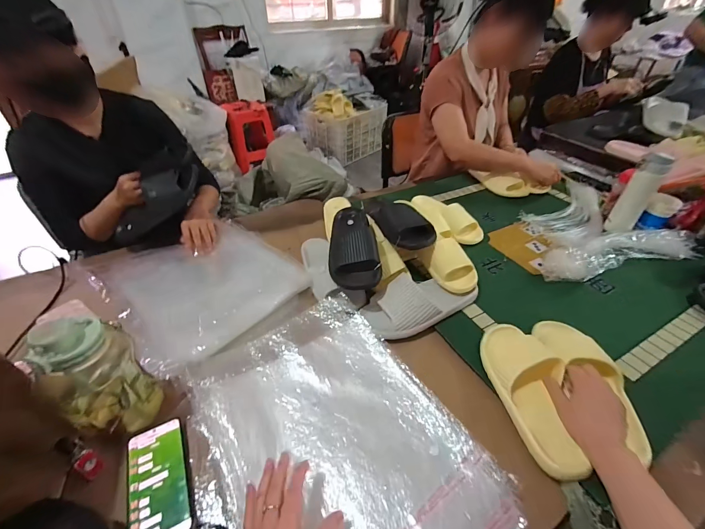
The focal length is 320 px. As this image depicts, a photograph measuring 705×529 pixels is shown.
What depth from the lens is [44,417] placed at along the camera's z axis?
48.2cm

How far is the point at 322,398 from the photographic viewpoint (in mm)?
539

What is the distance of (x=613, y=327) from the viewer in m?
0.704

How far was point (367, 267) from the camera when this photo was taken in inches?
25.65

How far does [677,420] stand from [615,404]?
31.0cm

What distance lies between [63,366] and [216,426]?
0.691 feet

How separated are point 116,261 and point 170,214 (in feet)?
0.543

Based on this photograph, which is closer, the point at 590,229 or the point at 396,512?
the point at 396,512

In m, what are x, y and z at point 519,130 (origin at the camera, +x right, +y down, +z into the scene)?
(1.054, -0.844, 2.030)

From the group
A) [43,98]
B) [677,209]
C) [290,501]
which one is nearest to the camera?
[290,501]

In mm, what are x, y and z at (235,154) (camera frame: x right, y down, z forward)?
(-900, -846, 2484)

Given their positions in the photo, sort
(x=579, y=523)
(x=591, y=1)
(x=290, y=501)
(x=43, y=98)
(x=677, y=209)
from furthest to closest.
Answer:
1. (x=591, y=1)
2. (x=677, y=209)
3. (x=43, y=98)
4. (x=579, y=523)
5. (x=290, y=501)

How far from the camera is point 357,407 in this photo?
525 mm

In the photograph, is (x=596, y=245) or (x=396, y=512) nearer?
(x=396, y=512)

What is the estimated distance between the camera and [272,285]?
0.692m

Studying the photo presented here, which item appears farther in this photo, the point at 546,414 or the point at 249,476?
the point at 546,414

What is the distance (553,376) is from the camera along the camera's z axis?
0.522m

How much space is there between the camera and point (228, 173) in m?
2.340

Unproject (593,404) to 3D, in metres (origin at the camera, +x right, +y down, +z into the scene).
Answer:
(0.341, 0.198, 0.455)

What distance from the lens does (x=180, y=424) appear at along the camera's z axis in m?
0.500

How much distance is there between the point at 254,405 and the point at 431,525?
298 mm

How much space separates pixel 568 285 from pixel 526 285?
8.9cm

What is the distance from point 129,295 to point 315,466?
0.523 metres
